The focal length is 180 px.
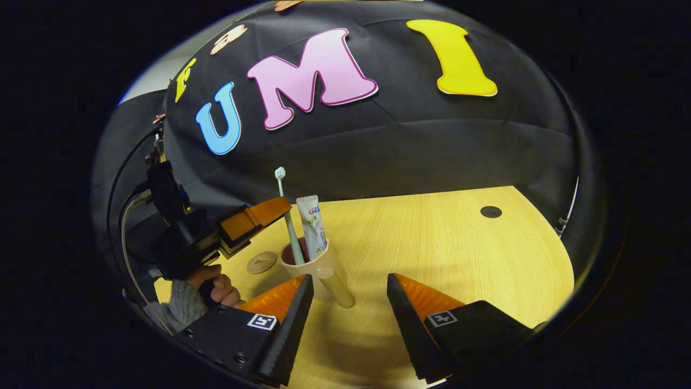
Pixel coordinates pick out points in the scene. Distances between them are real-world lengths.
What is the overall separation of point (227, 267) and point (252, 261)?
0.337ft

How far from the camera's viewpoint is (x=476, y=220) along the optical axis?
0.274 metres

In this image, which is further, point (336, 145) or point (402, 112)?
point (336, 145)

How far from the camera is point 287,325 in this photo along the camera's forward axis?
0.226 feet

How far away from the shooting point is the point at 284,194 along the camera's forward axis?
24.93 inches

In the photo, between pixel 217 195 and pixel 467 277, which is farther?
pixel 217 195

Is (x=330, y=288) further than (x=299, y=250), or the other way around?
(x=299, y=250)

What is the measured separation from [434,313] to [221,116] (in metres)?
0.808

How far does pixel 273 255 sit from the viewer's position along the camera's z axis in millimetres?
380

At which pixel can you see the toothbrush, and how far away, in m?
(293, 237), 0.230 m

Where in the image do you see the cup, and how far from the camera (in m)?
(313, 267), 0.198 m

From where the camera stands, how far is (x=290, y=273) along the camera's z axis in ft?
0.678

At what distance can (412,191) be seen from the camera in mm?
468

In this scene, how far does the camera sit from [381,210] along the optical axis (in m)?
0.433

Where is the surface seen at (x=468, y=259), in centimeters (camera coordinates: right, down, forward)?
(18.8, 10.5, 20.3)

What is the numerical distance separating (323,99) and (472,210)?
0.462 meters

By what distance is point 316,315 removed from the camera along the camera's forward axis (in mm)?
198

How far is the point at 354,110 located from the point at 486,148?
1.155 feet

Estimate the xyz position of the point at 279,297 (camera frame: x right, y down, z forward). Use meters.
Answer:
(-0.048, 0.080, 0.100)
